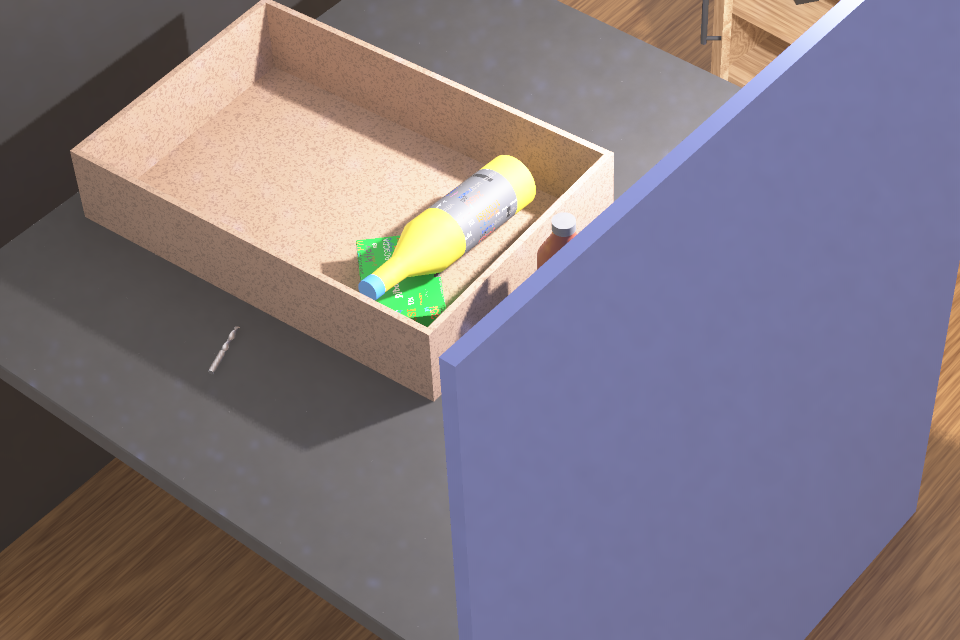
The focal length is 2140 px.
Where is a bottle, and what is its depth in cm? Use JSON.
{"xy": [455, 224], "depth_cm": 273.3}
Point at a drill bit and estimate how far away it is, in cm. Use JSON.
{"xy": [222, 351], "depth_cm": 272.9}
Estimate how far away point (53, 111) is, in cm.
303.5
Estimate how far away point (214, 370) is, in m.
2.710
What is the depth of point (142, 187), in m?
2.785
